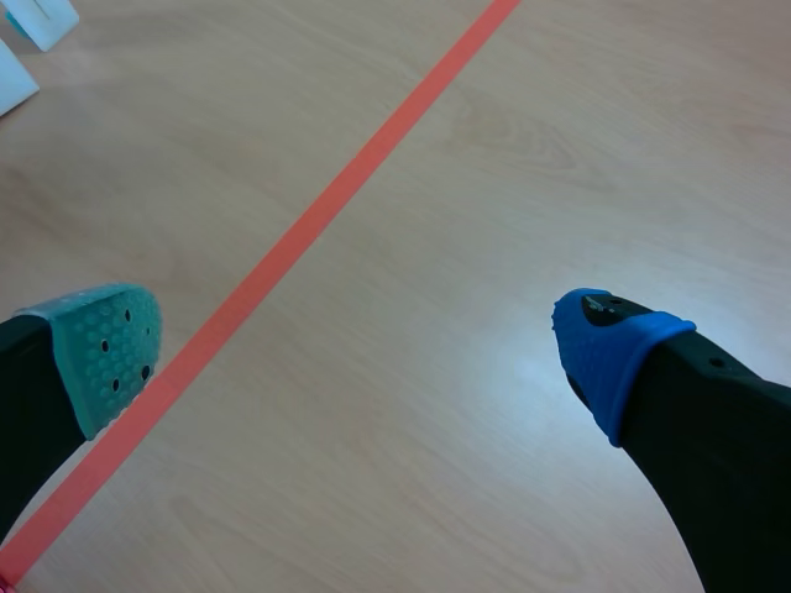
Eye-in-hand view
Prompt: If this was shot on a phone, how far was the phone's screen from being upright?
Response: about 67°

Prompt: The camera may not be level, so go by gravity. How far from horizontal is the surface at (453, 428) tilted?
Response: about 0°

